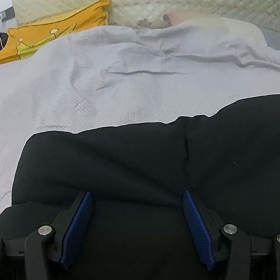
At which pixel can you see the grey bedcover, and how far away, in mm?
(49,97), 390 mm

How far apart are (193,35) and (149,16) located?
0.489m

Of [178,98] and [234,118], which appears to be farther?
[178,98]

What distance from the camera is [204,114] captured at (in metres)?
0.347

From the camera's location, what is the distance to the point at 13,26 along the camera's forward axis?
2.978 feet

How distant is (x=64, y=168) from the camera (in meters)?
0.128

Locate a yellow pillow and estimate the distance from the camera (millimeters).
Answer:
(49, 29), 746 millimeters

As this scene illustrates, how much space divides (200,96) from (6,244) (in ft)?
1.319

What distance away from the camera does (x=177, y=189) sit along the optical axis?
0.415ft

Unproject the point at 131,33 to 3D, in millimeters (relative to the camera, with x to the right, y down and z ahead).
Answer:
(-24, -299, 474)

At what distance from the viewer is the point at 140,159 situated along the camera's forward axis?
0.135 meters

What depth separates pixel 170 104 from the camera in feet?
1.213

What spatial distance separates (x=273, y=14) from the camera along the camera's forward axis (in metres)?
0.727

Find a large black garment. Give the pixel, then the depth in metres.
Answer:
[202,158], 0.132 metres

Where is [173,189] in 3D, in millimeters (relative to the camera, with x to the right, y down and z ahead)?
(24, 34, 127)

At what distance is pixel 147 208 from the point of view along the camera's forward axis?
0.125 meters

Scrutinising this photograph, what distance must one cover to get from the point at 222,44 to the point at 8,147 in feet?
2.048

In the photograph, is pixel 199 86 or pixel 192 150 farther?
pixel 199 86

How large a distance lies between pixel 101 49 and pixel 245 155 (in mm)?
478

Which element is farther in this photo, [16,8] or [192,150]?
[16,8]
